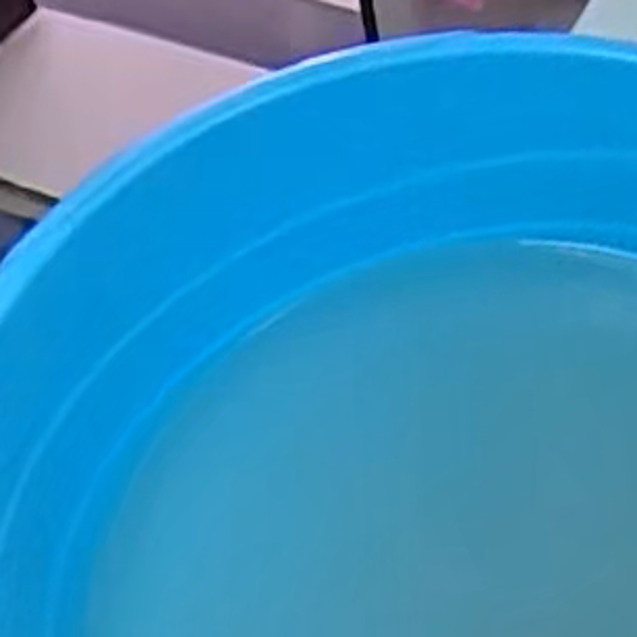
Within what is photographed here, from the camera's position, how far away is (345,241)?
45.2 centimetres

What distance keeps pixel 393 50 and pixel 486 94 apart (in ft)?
0.11

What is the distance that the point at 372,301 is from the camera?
18.25 inches

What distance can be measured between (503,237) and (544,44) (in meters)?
0.08

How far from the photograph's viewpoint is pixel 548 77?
0.41 m

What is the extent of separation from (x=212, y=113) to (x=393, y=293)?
10.4 centimetres

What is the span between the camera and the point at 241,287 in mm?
441

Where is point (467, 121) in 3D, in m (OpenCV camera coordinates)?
(0.050, -0.066, 0.423)

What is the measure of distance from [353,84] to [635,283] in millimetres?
124

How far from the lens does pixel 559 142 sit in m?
0.42

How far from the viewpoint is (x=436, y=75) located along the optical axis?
413 mm

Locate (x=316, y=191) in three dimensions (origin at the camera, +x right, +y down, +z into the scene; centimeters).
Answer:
(0.0, -4.3, 43.7)

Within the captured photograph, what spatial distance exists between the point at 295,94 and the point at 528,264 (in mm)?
109

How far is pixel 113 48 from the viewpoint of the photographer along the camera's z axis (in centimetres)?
188.0

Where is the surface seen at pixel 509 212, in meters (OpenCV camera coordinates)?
(0.068, -0.038, 0.448)

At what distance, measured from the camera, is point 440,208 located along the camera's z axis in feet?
1.47

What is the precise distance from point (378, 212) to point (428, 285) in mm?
35

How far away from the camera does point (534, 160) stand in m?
0.43
